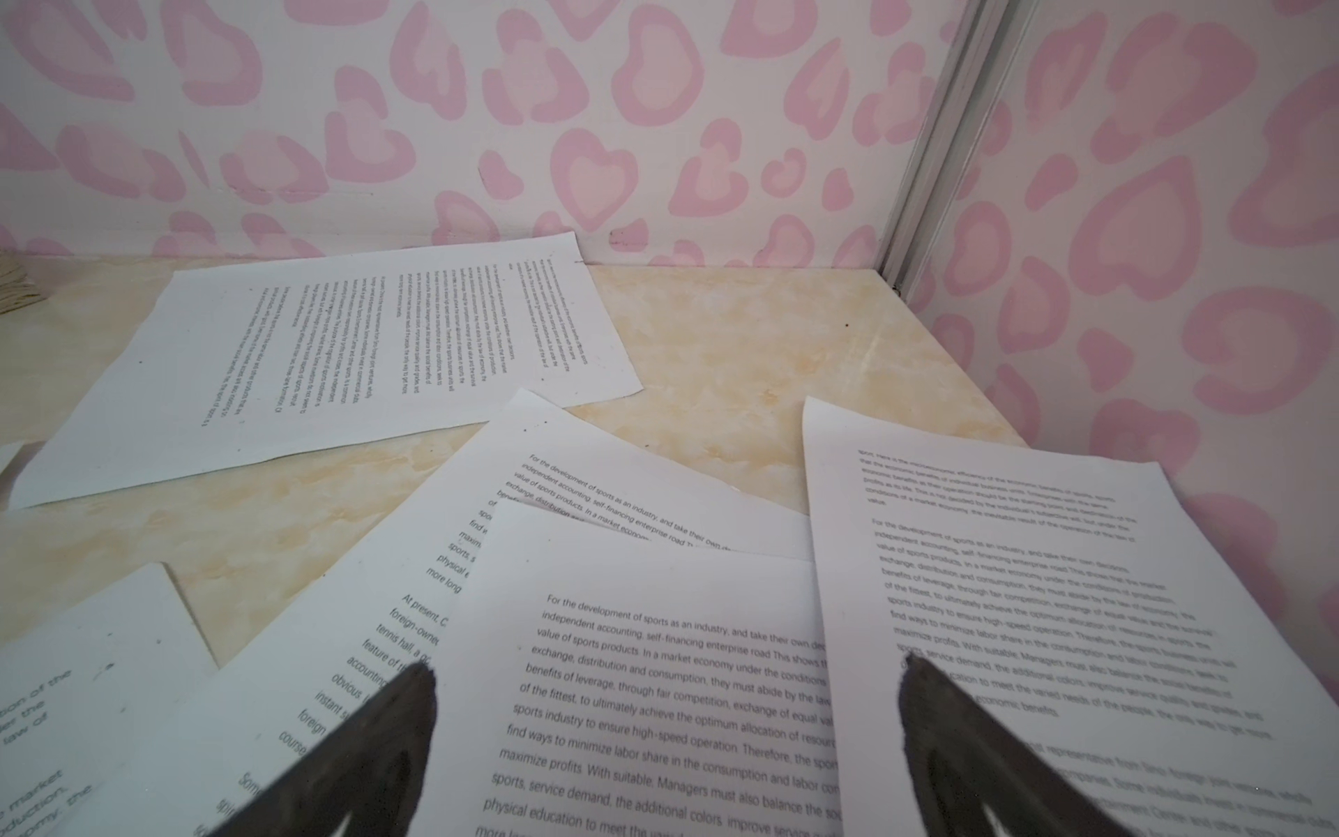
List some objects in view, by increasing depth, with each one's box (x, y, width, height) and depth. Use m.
white printed paper sheet: [410, 502, 432, 335], 0.176 m
white printed paper sheet: [803, 398, 536, 439], 0.214 m
white printed paper sheet: [10, 233, 632, 275], 0.283 m

